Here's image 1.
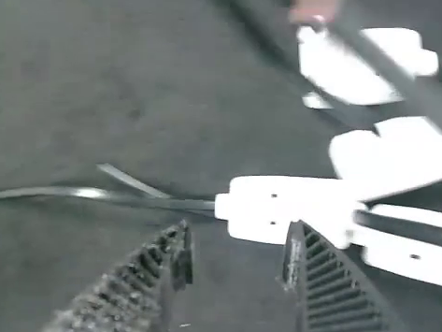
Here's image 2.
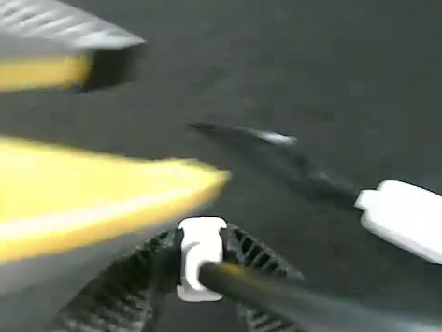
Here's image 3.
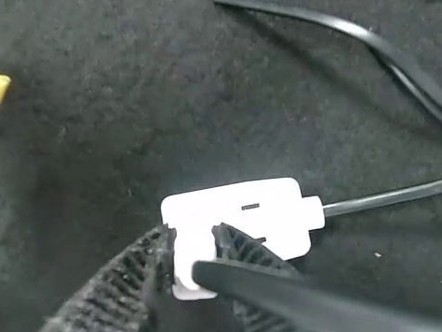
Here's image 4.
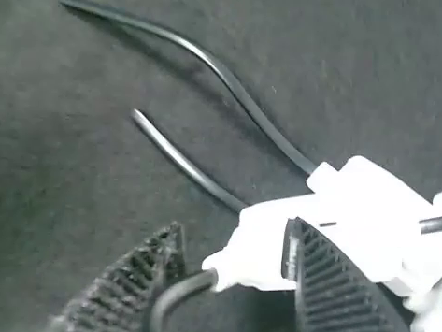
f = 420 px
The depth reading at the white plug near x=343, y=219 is fourteen centimetres.
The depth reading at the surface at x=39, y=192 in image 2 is seven centimetres.
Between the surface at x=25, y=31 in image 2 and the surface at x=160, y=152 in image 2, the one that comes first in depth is the surface at x=25, y=31 in image 2.
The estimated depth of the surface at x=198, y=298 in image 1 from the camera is twenty centimetres.
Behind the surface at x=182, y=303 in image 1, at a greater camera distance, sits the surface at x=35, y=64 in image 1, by three centimetres.
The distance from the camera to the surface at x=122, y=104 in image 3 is seventeen centimetres.
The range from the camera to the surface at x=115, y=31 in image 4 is eighteen centimetres.
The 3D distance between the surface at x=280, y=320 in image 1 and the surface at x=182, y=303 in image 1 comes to five centimetres.
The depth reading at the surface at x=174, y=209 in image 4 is seventeen centimetres.
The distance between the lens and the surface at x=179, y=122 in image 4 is seventeen centimetres.
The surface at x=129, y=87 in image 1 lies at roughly twenty-two centimetres from the camera.
